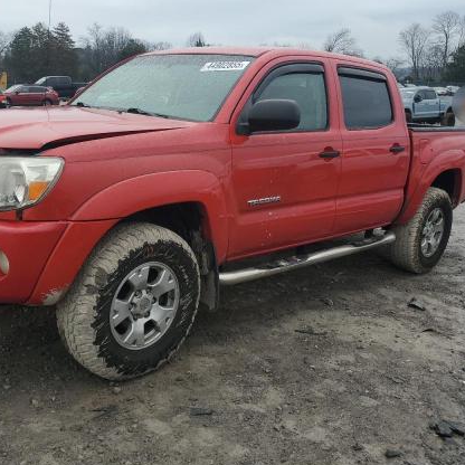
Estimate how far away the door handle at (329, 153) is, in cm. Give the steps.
Endpoints: (319, 153), (340, 154)
Actual size ~ 14.2 cm
Size in pixels = sqrt((340 - 319)**2 + (154 - 153)**2) = 21 px
Focal length ~ 590 px
Distance = focal length * actual size / size in pixels = 590 * 14.2 / 21 = 399.0 cm
